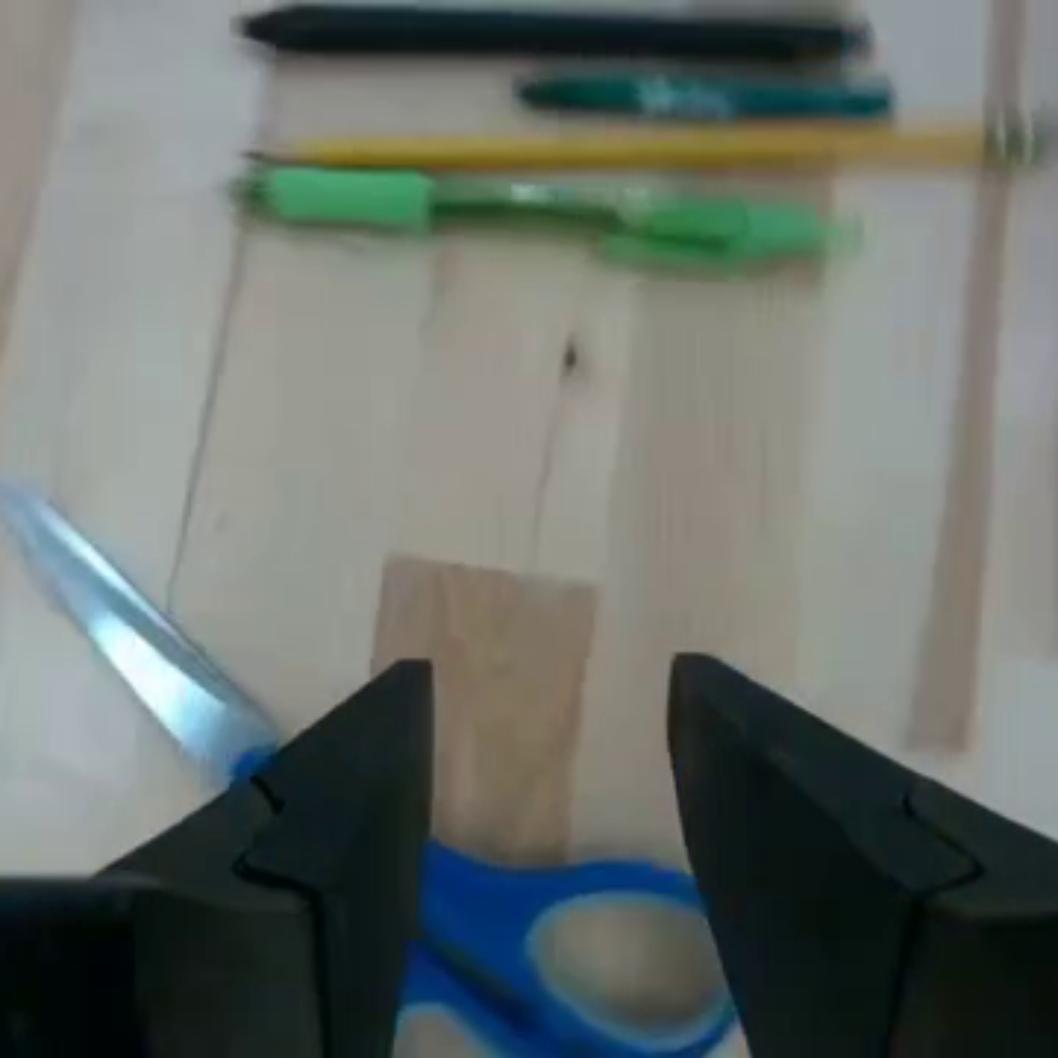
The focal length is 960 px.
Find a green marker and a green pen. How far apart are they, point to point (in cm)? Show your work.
Green marker: at (695, 233), depth ≈ 21.2 cm
Green pen: at (662, 98), depth ≈ 21.7 cm
Gap across the image ≈ 3.4 cm
Depth gap = 21.7 - 21.2 = 0.5 cm
Total distance = sqrt(gap across the image^2 + depth gap^2) = sqrt(3.4^2 + 0.5^2) = 3.4 cm
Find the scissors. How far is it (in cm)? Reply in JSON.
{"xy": [486, 906], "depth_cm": 19.2}
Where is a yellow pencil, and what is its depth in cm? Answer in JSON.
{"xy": [1015, 142], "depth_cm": 22.8}
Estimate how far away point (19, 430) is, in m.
0.201
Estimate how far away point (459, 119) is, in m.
0.217
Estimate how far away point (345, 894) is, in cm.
6.3
